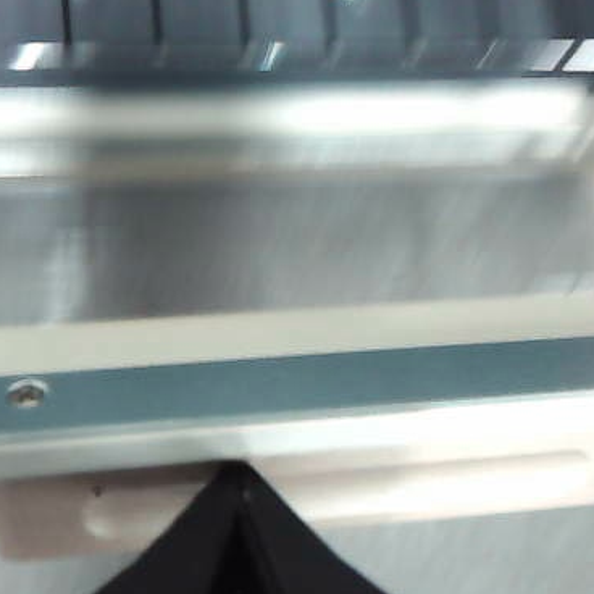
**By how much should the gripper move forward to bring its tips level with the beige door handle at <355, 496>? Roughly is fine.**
Looks like 3 cm.

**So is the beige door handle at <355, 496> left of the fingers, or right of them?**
Right, that's it.

